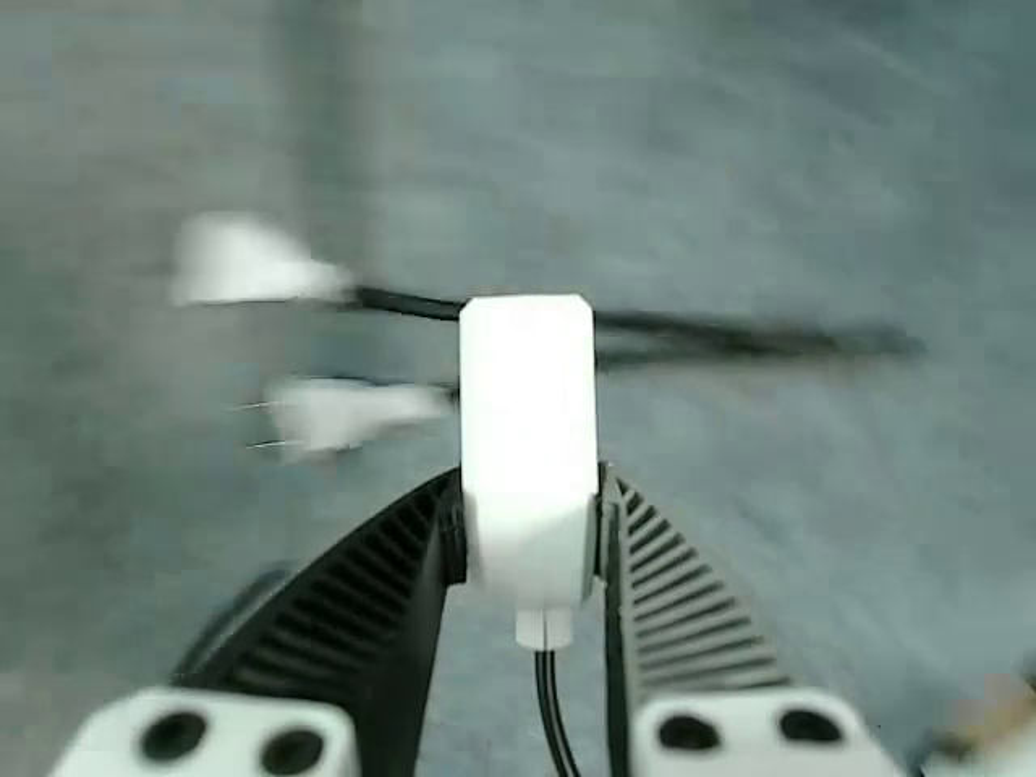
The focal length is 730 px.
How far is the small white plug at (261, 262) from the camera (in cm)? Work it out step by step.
True span ≈ 2.1 cm
Edges: (260, 221), (263, 300)
Span in the image = √((263 - 260)² + (300 - 221)²) = 79 px
Depth = focal length · true span / span in the image = 730 · 2.1 / 79 = 19.4 cm
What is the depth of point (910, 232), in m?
0.185
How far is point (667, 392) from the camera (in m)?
0.206
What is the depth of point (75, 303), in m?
0.207
